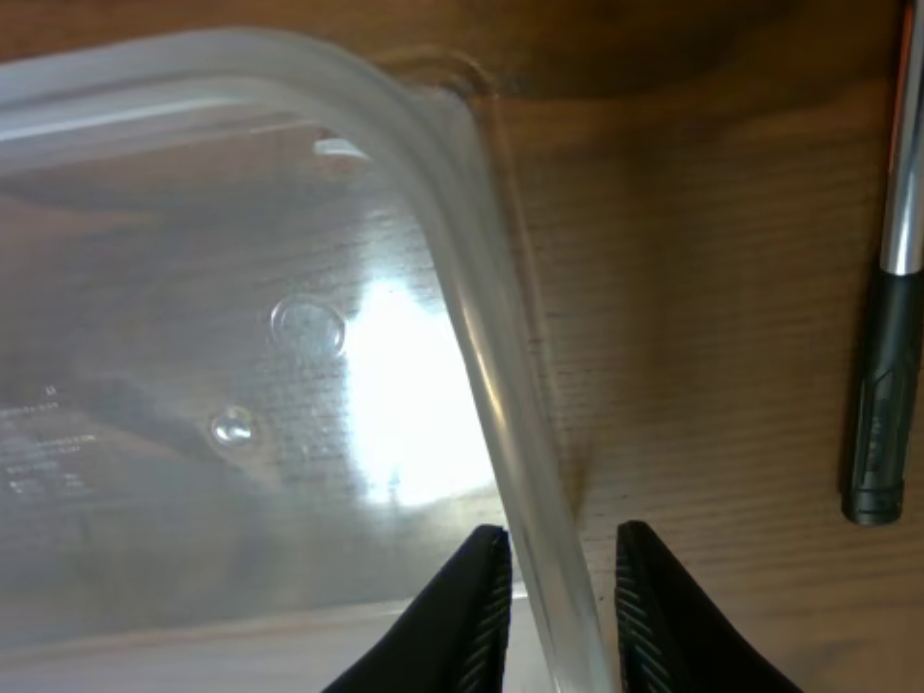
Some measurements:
> Is the screwdriver at pixel <872, 484> closest to the left or right edge of the photo?
right
> To reach the container at pixel <243, 412> from the image centre, should the gripper move towards or away from the image's left edge?
towards
